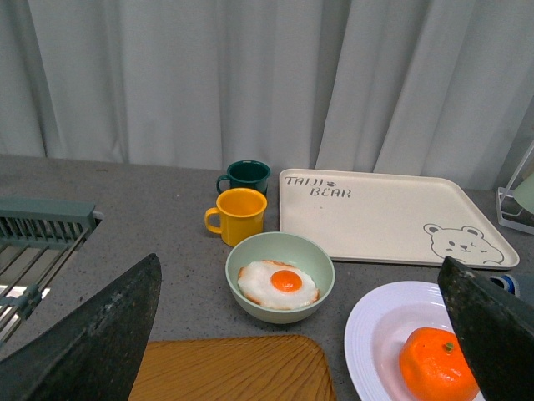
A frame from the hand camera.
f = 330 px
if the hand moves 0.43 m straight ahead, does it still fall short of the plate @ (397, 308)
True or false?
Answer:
False
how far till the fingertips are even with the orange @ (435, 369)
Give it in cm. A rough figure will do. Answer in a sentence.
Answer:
The forward offset of the orange @ (435, 369) from the gripper's fingertips along the approach axis is 11 cm.
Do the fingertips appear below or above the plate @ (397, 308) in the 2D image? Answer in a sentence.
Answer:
The fingertips appear above the plate @ (397, 308) in the 2D image.
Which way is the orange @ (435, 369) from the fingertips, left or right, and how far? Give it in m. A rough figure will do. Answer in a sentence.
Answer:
The lateral offset of the orange @ (435, 369) from the gripper fingertips is 0.15 m right.
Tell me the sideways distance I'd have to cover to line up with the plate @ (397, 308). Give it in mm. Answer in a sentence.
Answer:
The left-right offset of the plate @ (397, 308) with respect to the end effector is 153 mm right.
